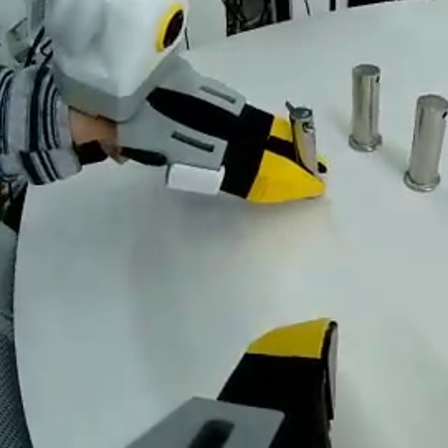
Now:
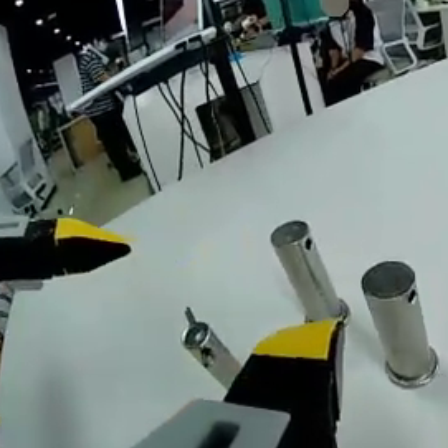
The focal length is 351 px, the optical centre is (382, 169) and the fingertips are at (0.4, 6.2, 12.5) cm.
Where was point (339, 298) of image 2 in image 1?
[375, 133]
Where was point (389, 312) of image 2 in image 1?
[427, 122]
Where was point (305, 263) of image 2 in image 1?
[369, 93]
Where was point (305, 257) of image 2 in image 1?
[371, 87]
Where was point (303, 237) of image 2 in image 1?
[375, 74]
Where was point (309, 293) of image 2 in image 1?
[362, 119]
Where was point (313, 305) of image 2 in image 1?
[360, 128]
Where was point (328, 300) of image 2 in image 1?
[373, 126]
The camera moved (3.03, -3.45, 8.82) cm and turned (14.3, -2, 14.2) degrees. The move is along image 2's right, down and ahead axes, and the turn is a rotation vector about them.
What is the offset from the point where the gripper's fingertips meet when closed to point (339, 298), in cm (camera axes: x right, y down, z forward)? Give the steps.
Match in image 1: (375, 133)
Lens distortion: too large to triangulate
Depth by eye ≈ 19.8 cm
Right of the camera ≈ -2.6 cm
Down from the camera ≈ 7.7 cm
From the fingertips = (right, down, depth) - fingertips = (-2.6, 7.7, 19.8) - (0.4, 6.2, 12.5) = (-3.0, 1.5, 7.3) cm
Between the fingers? no
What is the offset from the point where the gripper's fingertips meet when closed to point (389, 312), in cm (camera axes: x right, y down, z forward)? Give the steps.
Match in image 1: (427, 122)
Lens distortion: too large to triangulate
Depth by eye ≈ 11.8 cm
Right of the camera ≈ 0.2 cm
Down from the camera ≈ 5.1 cm
From the fingertips = (right, down, depth) - fingertips = (0.2, 5.1, 11.8) - (0.4, 6.2, 12.5) = (-0.2, -1.1, -0.7) cm
Between the fingers? maybe
